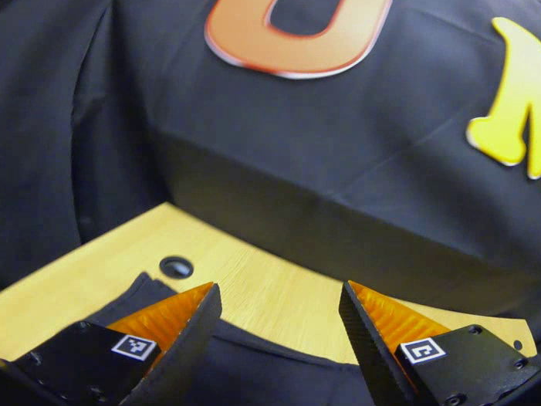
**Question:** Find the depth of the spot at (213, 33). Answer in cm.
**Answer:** 27.4 cm

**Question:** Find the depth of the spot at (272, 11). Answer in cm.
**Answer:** 24.4 cm

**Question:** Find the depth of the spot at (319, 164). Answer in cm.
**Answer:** 30.5 cm

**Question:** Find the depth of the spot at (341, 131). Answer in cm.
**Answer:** 28.3 cm

